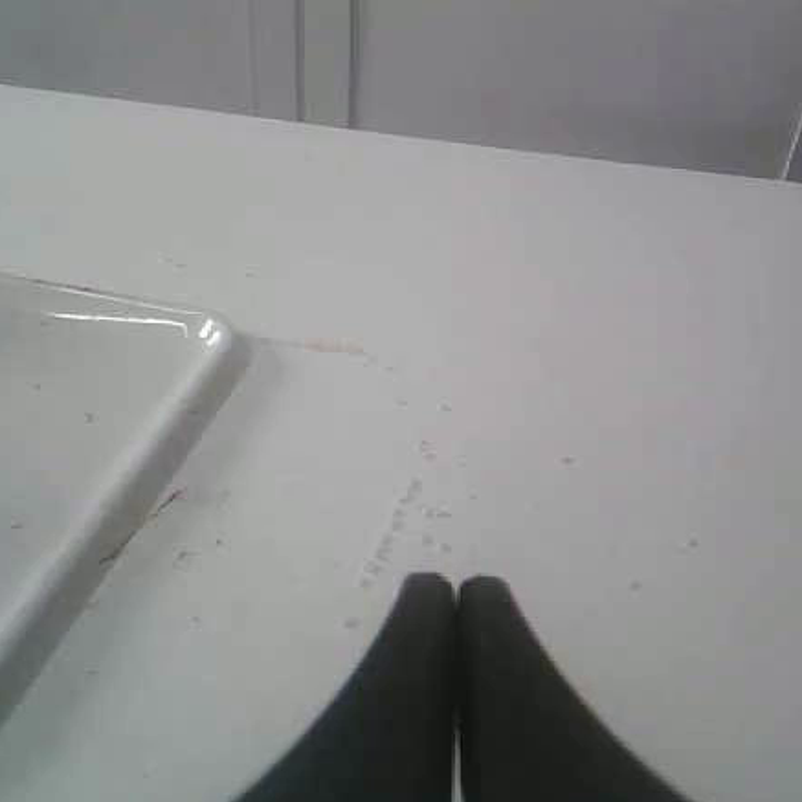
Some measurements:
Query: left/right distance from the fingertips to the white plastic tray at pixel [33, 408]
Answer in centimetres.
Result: Approximately 18.8 centimetres left.
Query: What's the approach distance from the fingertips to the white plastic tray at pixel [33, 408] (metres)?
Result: It's 0.290 metres.
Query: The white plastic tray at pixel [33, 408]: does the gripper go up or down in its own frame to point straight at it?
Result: It's down in the gripper's frame.
